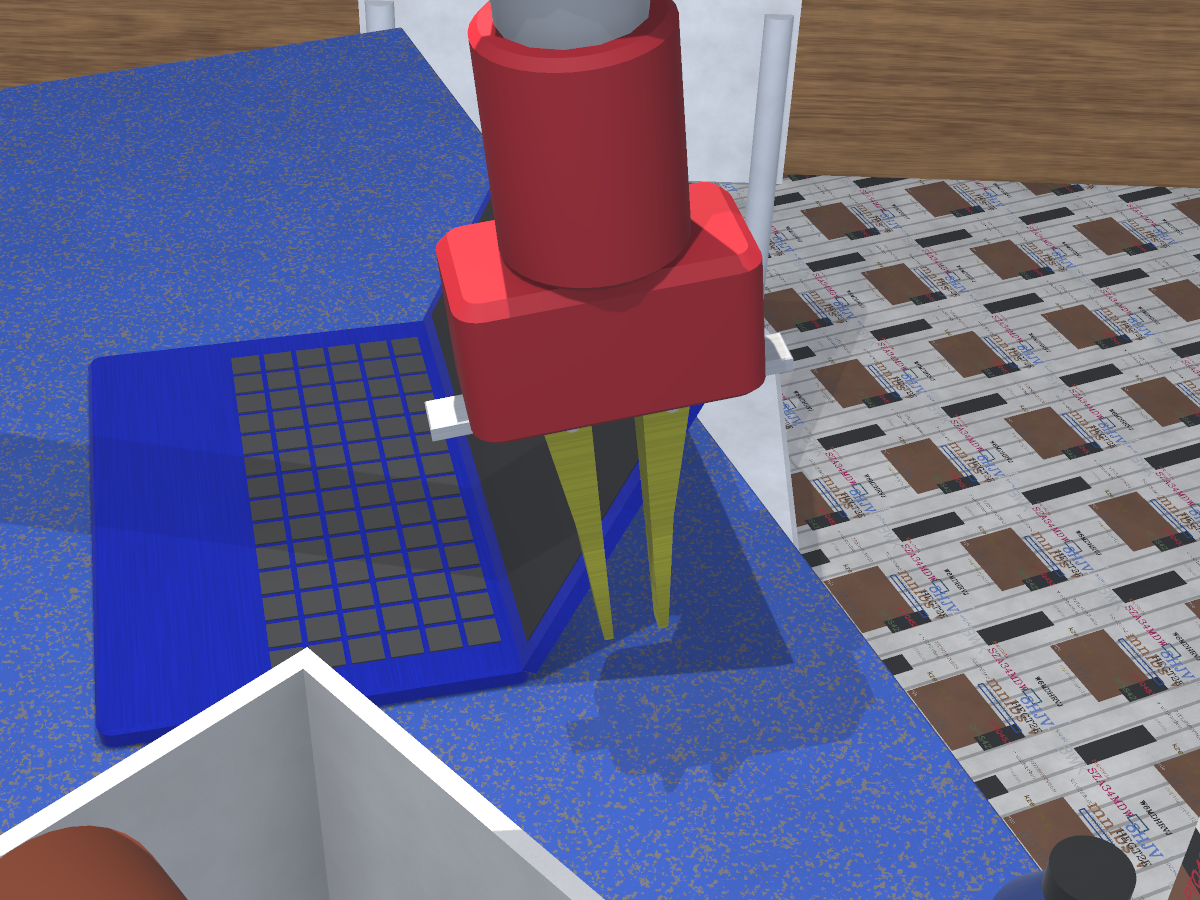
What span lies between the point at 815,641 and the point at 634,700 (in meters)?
0.10

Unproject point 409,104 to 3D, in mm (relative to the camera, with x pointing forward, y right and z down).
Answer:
(1297, -144, -261)

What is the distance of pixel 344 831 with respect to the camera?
64.7 centimetres

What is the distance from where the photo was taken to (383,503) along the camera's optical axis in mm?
918

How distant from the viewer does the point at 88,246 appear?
113.0 cm

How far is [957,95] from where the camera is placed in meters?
2.94

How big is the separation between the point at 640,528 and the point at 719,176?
2.884 ft

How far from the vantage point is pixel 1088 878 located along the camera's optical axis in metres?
0.60

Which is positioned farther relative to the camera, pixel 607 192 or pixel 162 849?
pixel 162 849

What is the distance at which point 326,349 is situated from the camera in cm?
102.8

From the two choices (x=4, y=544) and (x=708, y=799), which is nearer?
(x=708, y=799)

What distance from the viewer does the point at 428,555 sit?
88.7cm

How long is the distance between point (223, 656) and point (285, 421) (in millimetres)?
183

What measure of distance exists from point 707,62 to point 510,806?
1045 millimetres

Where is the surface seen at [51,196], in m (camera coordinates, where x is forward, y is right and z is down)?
(1.178, -0.377, -0.174)

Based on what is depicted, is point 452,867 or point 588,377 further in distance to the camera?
point 452,867

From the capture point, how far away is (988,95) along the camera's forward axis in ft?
9.62
